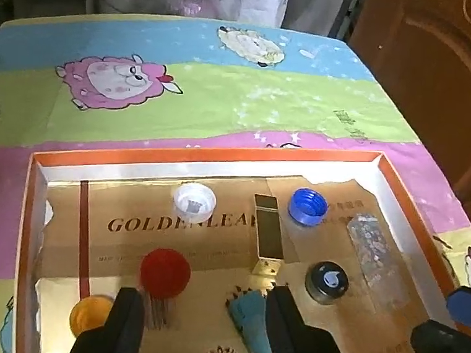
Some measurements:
If this photo is mirrored horizontally, which side of the patterned packet at (375, 258) will the red cap at (165, 272) be on, left or right? Right.
Suppose the photo fades out column by column, beginning on the left. Is the orange cap at (89, 316) gone before the middle of the picture? Yes.
Nudge the teal tube a little leftward in the picture: are the red cap at (165, 272) and the teal tube then further apart or closer together? Closer together.
A curtain is raised over the photo from its bottom edge. Which of the red cap at (165, 272) or the white cap at (194, 198) gets covered first? The red cap.
